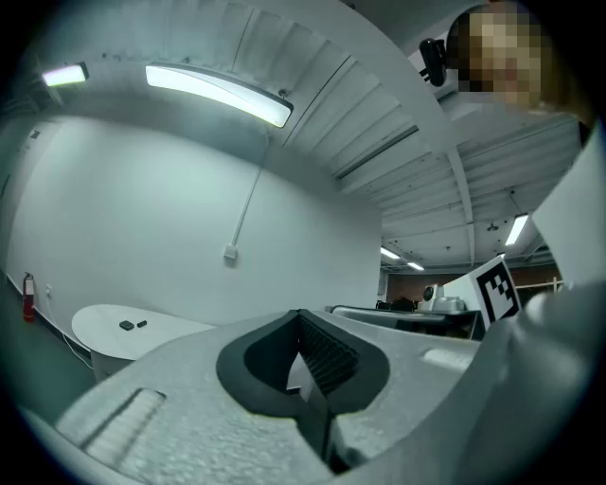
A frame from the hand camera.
Operator: What is the distance between the camera and pixel (312, 134)?
1. 1.26 metres
2. 2.64 metres
Robot: 1.
Operator: Guess how far pixel (230, 287) is from the lens.
1. 1.01 metres
2. 1.88 metres
3. 3.49 metres
4. 0.55 metres
Robot: 1.
Operator: quick check: pixel (431, 215) or pixel (276, 115) closer to cam?
1. pixel (276, 115)
2. pixel (431, 215)
Robot: 1.
